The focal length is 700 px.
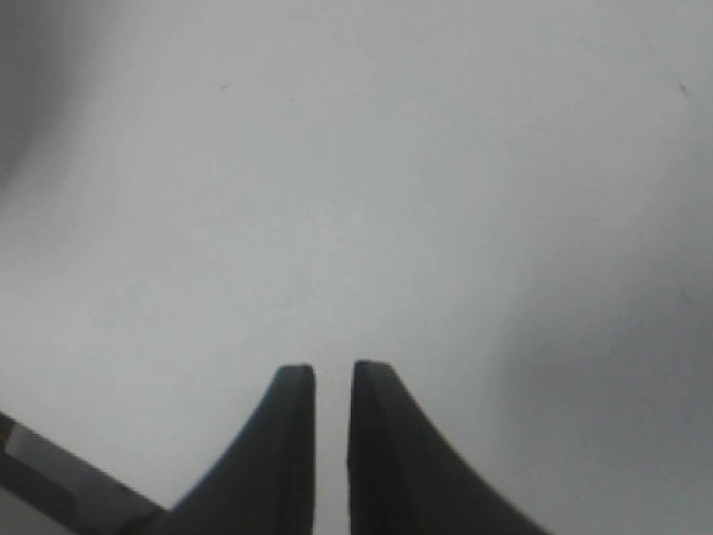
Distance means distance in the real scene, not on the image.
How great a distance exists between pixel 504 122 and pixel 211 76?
10.9cm

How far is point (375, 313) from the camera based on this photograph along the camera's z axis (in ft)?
0.795

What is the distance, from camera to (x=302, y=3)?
0.824 ft

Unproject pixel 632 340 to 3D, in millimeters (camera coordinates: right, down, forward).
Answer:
(85, 22, 224)

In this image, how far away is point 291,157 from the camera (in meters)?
0.251

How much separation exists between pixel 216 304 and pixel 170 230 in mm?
34

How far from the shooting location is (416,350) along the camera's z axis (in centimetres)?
23.9

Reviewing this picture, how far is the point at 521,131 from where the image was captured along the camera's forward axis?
232 millimetres

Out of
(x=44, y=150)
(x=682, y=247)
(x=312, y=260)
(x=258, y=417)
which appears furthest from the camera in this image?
(x=44, y=150)

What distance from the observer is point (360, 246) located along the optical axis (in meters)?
0.244

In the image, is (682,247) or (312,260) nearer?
(682,247)

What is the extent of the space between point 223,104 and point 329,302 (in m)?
0.084

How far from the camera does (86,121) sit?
0.272m

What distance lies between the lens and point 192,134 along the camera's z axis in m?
0.260

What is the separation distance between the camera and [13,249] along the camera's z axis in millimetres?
279

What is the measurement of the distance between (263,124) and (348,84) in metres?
0.035

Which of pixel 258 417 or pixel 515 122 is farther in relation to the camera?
pixel 515 122

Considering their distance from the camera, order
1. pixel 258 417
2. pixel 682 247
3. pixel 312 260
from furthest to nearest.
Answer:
pixel 312 260
pixel 682 247
pixel 258 417

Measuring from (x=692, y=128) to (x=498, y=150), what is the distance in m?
0.058

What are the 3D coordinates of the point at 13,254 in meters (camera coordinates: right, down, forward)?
(-0.138, -0.005, 0.279)

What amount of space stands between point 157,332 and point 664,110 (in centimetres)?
19.0

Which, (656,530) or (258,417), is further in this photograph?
(656,530)

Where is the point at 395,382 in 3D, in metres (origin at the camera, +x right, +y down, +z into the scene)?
(0.006, 0.018, 0.110)
